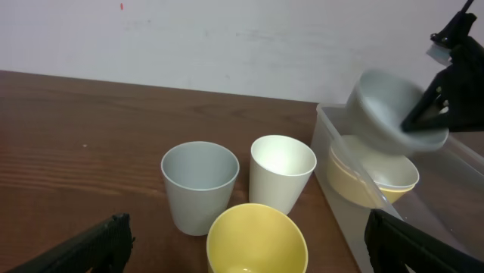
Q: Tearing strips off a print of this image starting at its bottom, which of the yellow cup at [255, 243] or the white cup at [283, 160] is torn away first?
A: the yellow cup
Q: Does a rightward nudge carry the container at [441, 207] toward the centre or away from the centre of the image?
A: away from the centre
